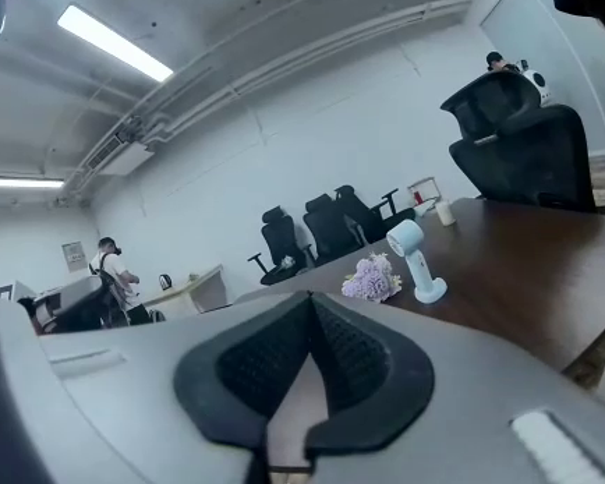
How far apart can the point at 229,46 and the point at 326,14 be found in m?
1.55

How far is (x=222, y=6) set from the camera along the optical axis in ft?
4.83

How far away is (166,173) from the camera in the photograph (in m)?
3.08

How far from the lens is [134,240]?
11.504 feet

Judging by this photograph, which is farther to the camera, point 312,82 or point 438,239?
point 312,82

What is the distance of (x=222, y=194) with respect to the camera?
2960mm

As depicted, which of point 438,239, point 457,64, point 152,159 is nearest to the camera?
point 438,239

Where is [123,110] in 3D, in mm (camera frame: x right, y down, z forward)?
(-2797, -1794, 2225)

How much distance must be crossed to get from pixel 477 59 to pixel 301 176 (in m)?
3.25

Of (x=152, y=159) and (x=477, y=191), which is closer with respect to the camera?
(x=477, y=191)

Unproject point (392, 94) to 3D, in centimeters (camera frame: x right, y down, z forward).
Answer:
(123.5, -194.5, 221.9)

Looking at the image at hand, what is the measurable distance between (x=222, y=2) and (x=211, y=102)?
134.1cm

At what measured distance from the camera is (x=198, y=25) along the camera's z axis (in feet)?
5.32

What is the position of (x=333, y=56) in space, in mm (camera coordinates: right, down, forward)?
(443, -2630, 2239)

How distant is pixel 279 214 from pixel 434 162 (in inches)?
86.16

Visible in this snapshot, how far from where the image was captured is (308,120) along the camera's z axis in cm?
252.0

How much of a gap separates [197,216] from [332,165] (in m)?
2.21

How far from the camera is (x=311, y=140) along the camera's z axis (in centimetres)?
257.2

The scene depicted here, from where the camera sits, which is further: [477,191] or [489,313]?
[477,191]

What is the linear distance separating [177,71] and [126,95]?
1292mm

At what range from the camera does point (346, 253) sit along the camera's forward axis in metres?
2.29

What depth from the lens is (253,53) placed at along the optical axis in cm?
222.6

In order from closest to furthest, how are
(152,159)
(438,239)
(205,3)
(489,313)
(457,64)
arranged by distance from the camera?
(489,313)
(438,239)
(205,3)
(457,64)
(152,159)
